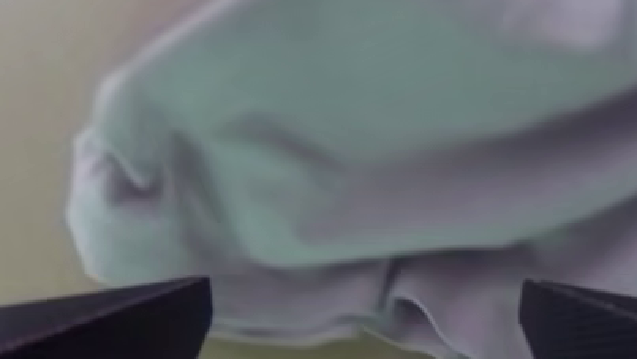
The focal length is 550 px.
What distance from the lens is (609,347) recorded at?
0.243ft

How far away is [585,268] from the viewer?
212 mm

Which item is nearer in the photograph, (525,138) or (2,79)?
(525,138)

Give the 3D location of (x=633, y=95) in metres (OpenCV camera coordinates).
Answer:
(0.123, -0.032, 0.187)

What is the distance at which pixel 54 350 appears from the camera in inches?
2.40

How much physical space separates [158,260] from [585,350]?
0.17m

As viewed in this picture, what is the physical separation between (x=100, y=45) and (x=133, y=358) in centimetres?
25.4

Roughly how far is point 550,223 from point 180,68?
157mm

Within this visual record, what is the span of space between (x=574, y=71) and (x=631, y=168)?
55 millimetres

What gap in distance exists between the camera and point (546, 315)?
97mm

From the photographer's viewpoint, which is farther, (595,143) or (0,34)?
(0,34)

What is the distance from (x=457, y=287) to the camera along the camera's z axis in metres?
0.22

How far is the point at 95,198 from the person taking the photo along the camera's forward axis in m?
0.20

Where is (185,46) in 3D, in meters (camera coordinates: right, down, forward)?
(-0.046, -0.045, 0.180)

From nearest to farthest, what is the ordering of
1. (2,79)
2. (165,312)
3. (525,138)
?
1. (165,312)
2. (525,138)
3. (2,79)

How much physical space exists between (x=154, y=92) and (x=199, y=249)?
67 mm

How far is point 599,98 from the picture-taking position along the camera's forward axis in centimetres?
18.7

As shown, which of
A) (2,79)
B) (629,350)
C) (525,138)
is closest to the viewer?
(629,350)

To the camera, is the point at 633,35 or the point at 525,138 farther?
the point at 525,138

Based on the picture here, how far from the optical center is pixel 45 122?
0.929 feet

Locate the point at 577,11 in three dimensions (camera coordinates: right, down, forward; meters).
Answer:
(0.091, -0.059, 0.171)

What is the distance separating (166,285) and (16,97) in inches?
10.22

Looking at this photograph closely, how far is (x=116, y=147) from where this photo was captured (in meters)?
0.19
